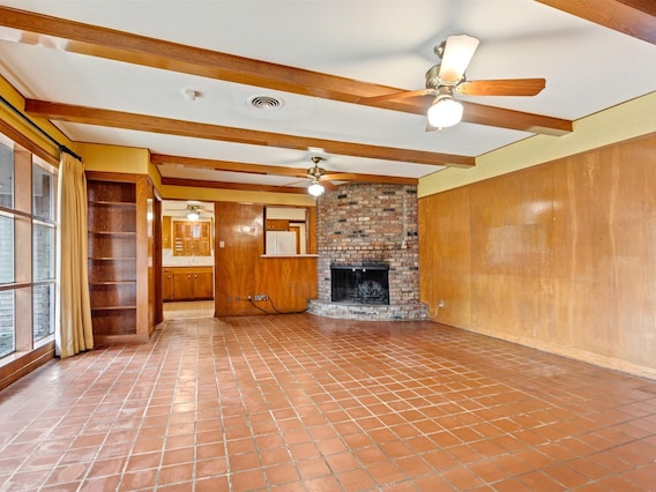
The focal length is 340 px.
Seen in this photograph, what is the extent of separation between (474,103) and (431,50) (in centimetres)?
107

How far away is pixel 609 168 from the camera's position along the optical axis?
3.40m

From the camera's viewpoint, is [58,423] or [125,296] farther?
[125,296]

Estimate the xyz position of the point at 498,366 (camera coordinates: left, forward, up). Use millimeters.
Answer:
(-1711, 3419, -1214)

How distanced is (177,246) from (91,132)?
210 inches

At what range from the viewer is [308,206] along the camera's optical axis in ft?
23.4

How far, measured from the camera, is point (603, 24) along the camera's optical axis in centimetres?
194

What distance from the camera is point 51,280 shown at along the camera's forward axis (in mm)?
3747

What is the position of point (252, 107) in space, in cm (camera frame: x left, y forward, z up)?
(72, 321, 132)

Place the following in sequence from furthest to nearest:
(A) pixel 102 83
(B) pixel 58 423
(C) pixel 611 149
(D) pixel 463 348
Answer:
1. (D) pixel 463 348
2. (C) pixel 611 149
3. (A) pixel 102 83
4. (B) pixel 58 423

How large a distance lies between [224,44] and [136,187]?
2.90 meters

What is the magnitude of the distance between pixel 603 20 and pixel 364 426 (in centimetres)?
278

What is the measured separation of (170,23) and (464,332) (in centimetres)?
494

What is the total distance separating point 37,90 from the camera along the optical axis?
2.87m

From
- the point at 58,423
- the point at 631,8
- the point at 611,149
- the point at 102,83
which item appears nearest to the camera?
the point at 631,8

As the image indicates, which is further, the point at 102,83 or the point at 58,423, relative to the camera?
the point at 102,83

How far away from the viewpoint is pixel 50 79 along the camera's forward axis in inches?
105

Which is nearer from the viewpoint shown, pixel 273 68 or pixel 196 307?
pixel 273 68

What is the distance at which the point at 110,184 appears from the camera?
4.58 meters

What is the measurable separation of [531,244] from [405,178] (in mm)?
2551

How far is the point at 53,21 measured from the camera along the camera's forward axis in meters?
1.98

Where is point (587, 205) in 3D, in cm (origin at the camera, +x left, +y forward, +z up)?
(-272, 358, 43)

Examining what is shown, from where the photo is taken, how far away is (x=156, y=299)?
5.58 meters
